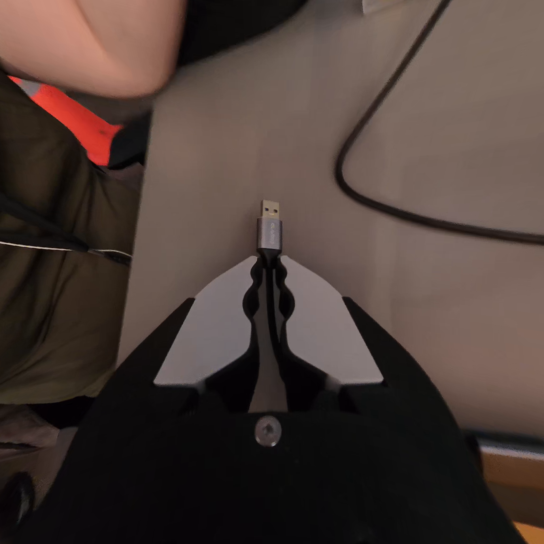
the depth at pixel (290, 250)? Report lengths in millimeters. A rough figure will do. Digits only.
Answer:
167
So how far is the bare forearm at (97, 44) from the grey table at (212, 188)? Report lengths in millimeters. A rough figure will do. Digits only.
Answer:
172
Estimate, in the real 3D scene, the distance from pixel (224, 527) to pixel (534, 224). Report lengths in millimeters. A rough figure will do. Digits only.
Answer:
185
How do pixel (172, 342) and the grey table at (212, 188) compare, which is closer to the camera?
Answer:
pixel (172, 342)
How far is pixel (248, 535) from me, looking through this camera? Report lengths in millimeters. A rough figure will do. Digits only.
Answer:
37
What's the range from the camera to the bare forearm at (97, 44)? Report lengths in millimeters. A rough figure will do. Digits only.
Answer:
211
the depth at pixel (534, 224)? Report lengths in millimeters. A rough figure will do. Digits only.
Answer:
123
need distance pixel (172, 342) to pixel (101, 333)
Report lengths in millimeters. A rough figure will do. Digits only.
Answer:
268
